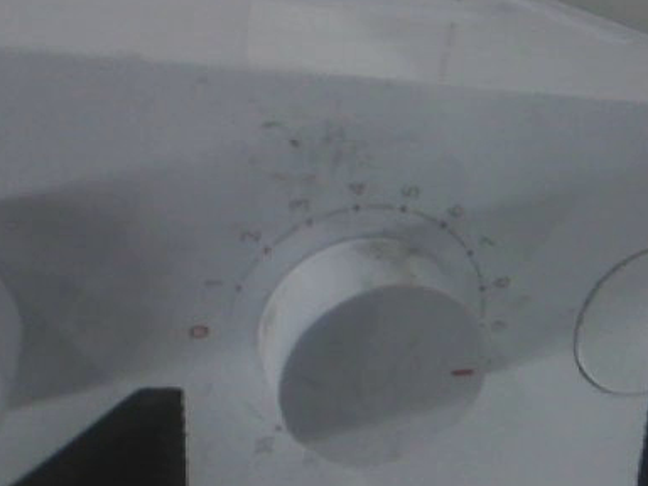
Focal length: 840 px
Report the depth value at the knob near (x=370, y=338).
Close to 14.0cm.
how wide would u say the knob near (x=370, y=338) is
It measures about 3.5cm.
